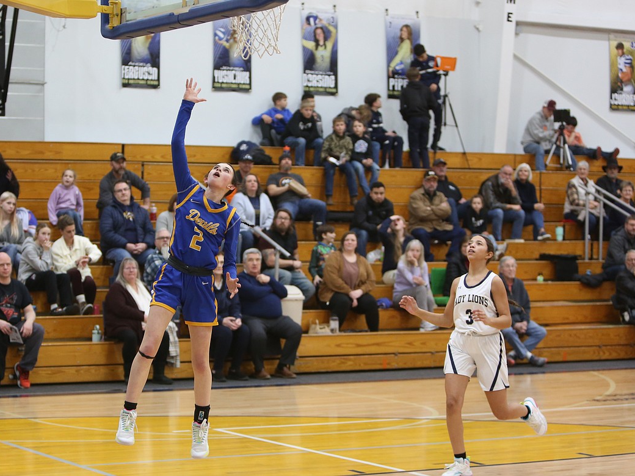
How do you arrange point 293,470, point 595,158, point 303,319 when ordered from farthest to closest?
point 595,158
point 303,319
point 293,470

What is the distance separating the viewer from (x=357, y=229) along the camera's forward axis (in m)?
13.1

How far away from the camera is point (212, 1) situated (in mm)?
6165

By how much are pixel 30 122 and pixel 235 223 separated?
9423mm

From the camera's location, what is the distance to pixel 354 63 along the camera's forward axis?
54.1 feet

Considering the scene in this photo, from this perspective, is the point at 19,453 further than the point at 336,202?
No

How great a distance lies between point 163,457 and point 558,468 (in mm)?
2871

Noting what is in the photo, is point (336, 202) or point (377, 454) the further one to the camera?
point (336, 202)

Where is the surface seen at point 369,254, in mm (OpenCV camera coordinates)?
(787, 256, 13185)

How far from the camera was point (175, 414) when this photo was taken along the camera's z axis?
8.22 m

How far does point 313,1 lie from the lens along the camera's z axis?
53.0ft

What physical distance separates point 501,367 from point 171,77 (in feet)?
34.8

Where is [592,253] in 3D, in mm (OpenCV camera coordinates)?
(4759, 269, 15010)

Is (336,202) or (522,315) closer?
(522,315)

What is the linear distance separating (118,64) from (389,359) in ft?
23.2

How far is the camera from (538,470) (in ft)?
20.2

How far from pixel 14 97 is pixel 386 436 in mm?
9570

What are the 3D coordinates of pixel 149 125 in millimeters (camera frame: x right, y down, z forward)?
(-2923, -1958, 14958)

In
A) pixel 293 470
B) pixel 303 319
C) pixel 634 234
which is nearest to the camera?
pixel 293 470

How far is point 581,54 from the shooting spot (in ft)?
59.7

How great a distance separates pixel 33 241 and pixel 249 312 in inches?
110

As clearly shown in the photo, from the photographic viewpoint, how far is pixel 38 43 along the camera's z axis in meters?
14.2

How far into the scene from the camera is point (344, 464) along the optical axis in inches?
247
